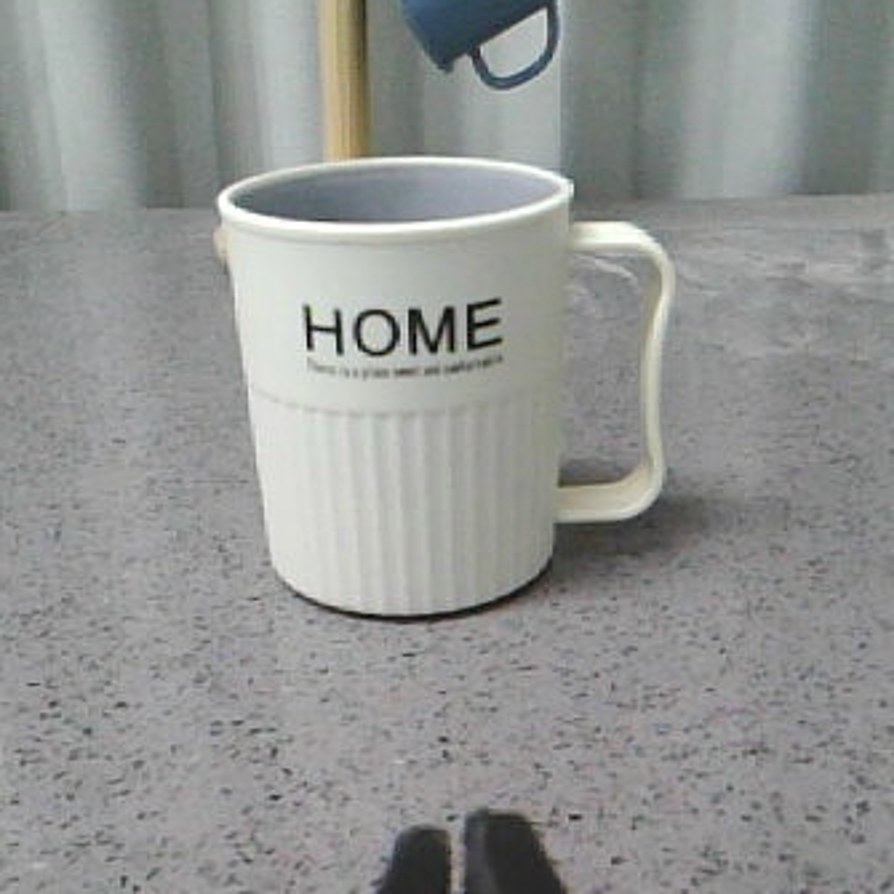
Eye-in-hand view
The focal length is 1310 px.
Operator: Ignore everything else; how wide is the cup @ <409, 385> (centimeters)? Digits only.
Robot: 10.4
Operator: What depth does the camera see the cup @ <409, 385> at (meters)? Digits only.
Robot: 0.291
